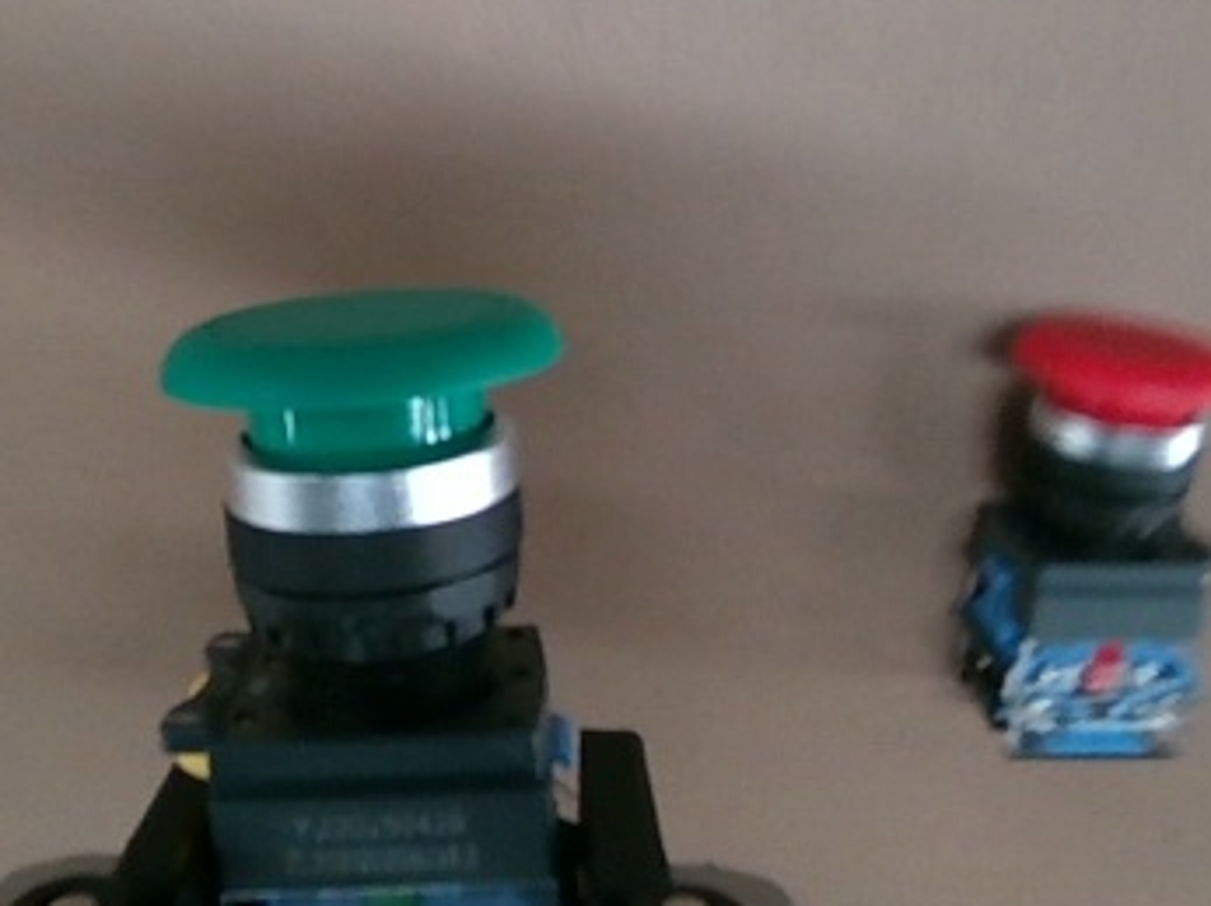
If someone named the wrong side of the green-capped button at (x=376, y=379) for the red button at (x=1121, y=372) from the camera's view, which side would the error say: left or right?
Left.

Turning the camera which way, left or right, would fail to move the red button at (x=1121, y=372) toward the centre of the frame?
Left.

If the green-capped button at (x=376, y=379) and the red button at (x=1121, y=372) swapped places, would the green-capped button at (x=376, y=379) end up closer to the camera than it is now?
No.

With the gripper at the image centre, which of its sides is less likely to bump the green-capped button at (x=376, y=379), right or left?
Right.

